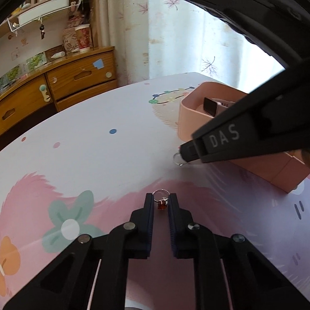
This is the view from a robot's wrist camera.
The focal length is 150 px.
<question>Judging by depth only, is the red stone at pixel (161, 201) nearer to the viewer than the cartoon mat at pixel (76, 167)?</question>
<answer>yes</answer>
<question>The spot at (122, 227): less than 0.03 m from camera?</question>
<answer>no</answer>
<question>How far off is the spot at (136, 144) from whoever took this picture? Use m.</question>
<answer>Looks like 0.177 m.</answer>
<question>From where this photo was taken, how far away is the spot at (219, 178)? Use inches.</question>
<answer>It's about 5.6 in away.</answer>
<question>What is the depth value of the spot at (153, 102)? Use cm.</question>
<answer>The depth is 24.9 cm.</answer>
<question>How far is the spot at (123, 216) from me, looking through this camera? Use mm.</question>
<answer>Roughly 118 mm.</answer>
